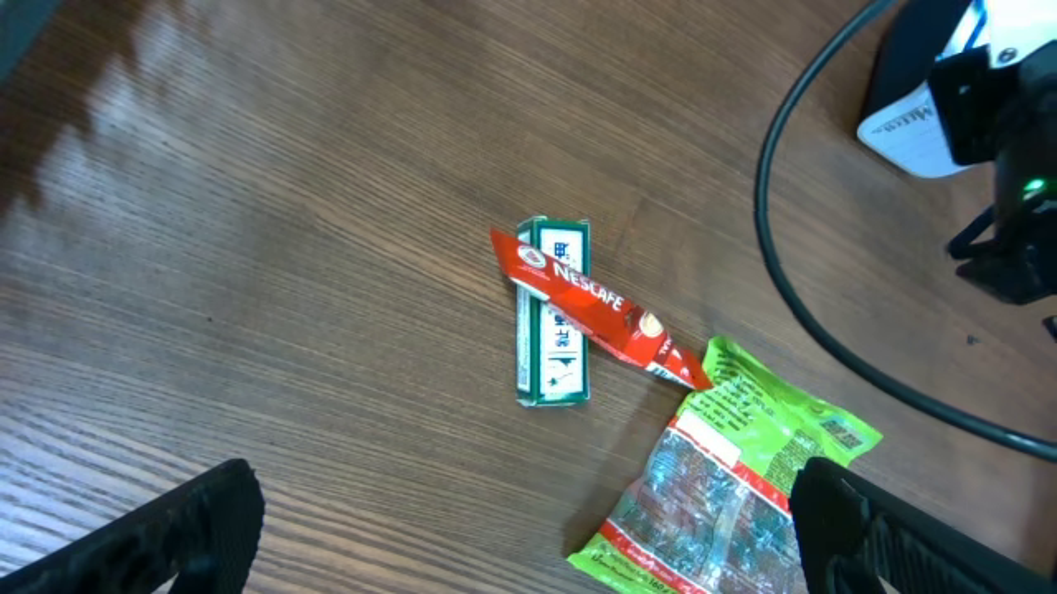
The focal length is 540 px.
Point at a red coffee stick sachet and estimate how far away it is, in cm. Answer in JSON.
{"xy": [615, 322], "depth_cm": 28.3}
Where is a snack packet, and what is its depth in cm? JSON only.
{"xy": [696, 535], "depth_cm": 30.7}
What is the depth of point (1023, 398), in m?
0.438
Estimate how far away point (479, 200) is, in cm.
29.2
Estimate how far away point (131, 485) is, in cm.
23.5
